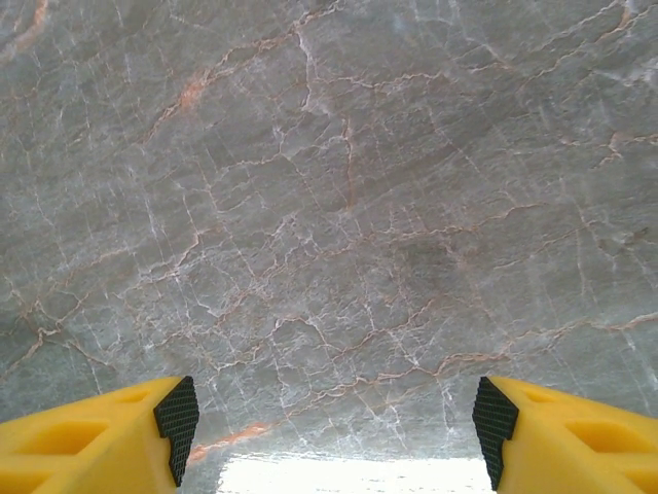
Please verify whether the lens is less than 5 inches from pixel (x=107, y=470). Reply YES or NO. YES
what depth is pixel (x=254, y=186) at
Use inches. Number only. 7.6
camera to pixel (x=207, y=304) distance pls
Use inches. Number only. 7.7
